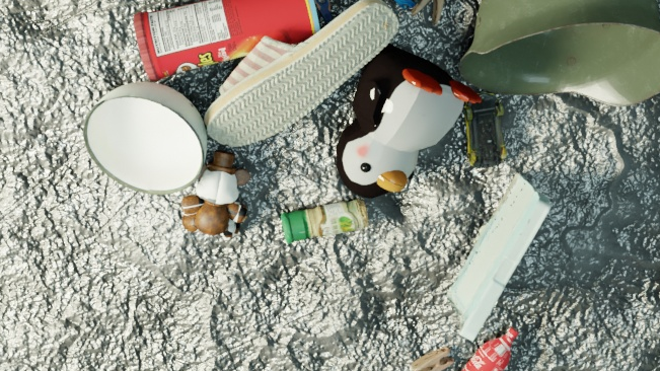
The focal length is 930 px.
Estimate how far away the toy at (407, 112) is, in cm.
116.0
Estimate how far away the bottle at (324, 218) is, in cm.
121.1
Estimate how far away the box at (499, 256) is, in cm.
118.1
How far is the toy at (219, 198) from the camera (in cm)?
118.9
